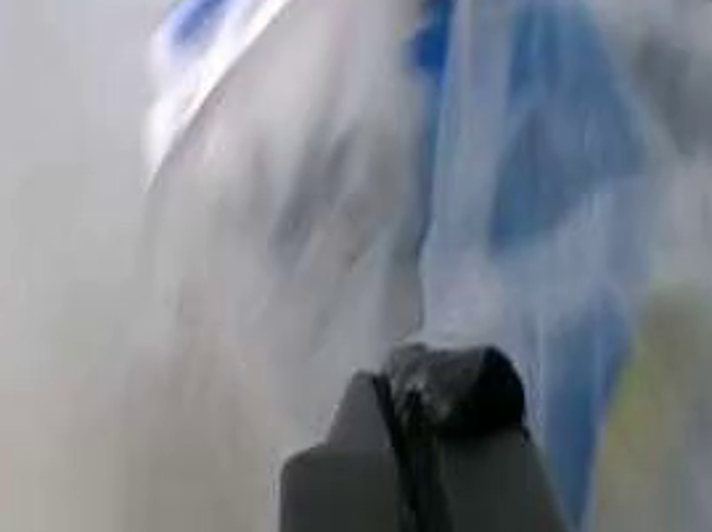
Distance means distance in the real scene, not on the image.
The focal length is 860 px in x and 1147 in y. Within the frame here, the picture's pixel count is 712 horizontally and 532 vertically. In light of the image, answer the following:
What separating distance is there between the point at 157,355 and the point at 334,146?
0.633 ft

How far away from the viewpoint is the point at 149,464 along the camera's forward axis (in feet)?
1.76

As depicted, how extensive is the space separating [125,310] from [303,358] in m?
0.18

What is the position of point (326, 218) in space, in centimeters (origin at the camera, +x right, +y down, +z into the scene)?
(-1.4, -1.5, 38.6)

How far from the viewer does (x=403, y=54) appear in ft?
1.22

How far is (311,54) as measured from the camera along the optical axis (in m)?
0.39

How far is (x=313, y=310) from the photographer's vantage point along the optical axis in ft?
1.28

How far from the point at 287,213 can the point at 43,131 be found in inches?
8.46

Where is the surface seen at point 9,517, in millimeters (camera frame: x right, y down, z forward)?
(-257, 138, 607)

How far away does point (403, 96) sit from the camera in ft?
1.23

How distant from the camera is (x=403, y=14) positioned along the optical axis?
1.214 ft

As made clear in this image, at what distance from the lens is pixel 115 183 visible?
0.51 meters

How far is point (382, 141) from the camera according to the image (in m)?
0.38

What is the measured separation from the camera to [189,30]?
1.334 feet

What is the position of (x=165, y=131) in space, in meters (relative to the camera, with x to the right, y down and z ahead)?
(-0.091, -0.048, 0.412)
